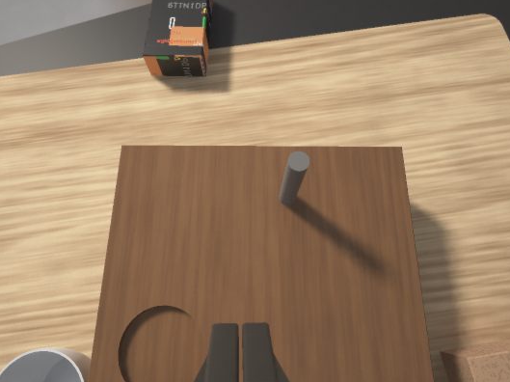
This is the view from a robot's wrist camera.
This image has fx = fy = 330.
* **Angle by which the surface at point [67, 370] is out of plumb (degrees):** 90
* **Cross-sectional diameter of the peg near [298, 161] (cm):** 0.9
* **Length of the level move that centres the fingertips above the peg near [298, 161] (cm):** 7.2
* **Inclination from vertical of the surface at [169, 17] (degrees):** 90
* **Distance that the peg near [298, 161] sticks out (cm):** 5.2
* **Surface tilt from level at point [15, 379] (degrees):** 81
